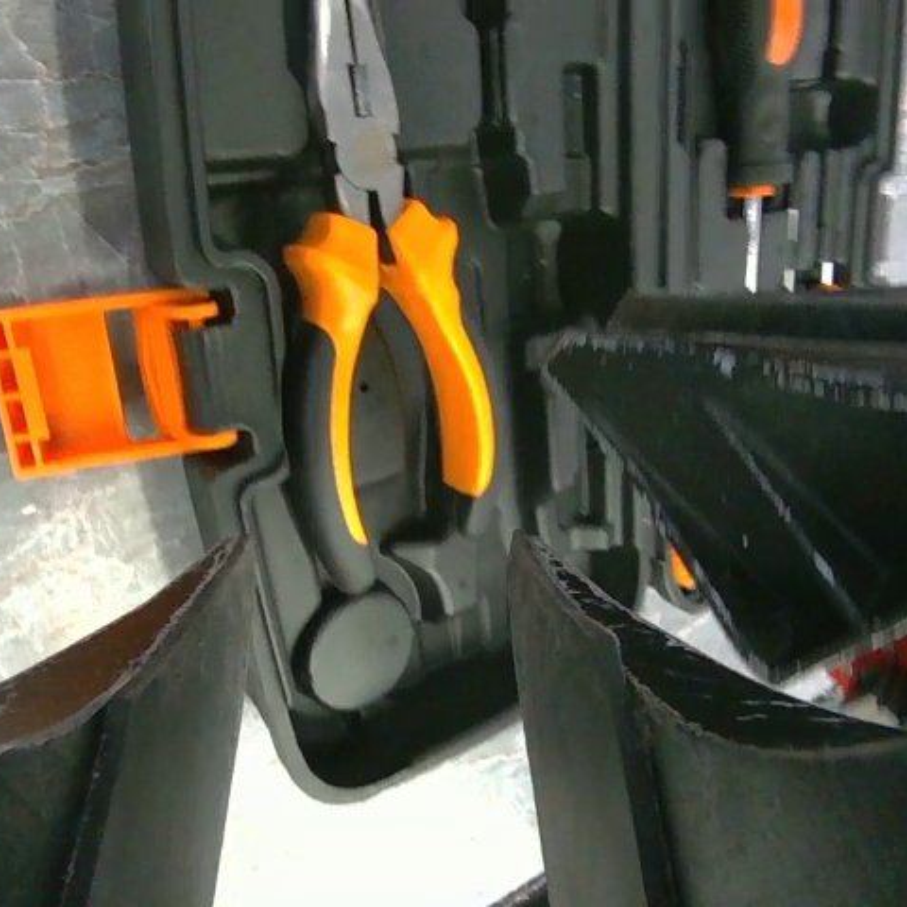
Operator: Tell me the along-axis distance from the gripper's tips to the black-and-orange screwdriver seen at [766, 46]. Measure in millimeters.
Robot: 188 millimeters
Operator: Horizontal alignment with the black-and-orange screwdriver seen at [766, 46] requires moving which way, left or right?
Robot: right
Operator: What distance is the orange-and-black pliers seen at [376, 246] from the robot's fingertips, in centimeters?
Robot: 7.9 centimeters
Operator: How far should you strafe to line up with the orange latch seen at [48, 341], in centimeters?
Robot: 7.2 centimeters to the left
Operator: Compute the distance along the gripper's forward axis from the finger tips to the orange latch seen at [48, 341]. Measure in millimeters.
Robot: 50 millimeters
